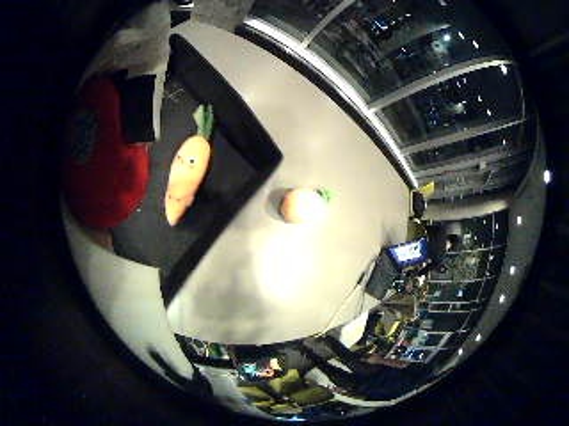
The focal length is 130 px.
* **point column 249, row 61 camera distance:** 33.5 centimetres
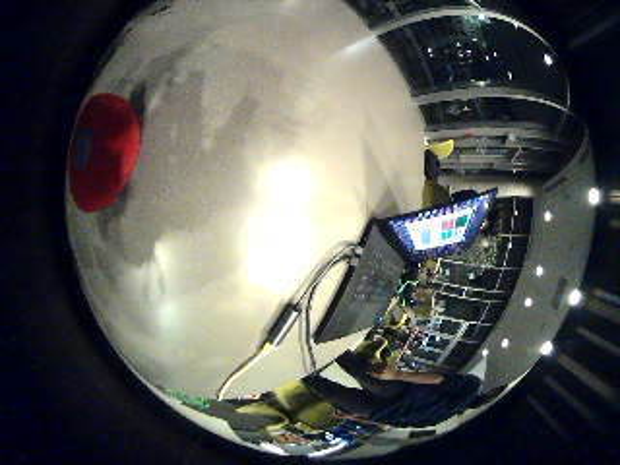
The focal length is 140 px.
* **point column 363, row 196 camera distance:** 25.7 centimetres
